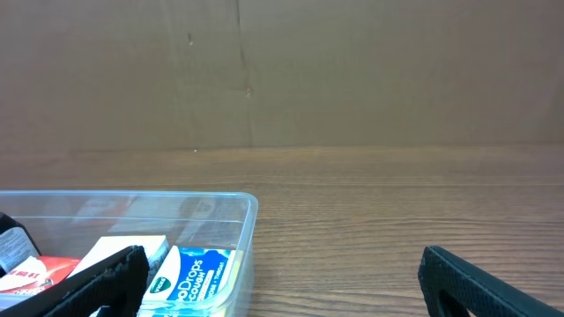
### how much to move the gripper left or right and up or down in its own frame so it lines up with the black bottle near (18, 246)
Left 0.284 meters; down 0.145 meters.

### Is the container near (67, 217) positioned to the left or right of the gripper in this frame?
Left.

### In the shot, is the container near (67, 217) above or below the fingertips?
Above.

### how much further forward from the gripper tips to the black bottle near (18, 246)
~0.166 meters.

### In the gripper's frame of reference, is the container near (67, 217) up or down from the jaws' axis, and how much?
Down 0.128 meters.

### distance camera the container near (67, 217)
~0.328 meters.

